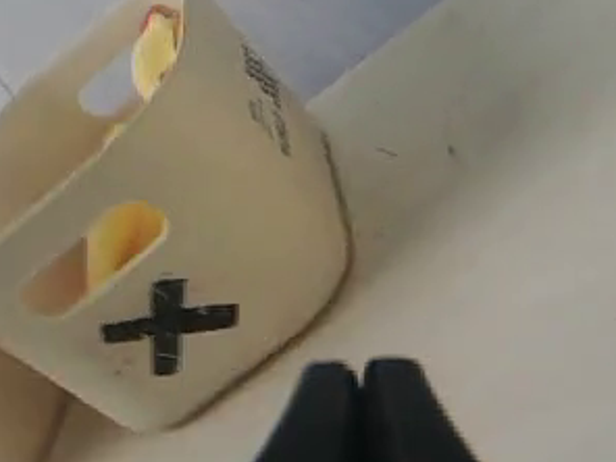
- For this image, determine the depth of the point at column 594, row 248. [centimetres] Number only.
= 41.1
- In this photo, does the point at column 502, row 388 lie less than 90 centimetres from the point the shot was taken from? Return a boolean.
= true
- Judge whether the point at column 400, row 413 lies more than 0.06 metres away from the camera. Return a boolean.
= true
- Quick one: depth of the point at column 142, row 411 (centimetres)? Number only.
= 52.8
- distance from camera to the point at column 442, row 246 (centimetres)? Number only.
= 48.8
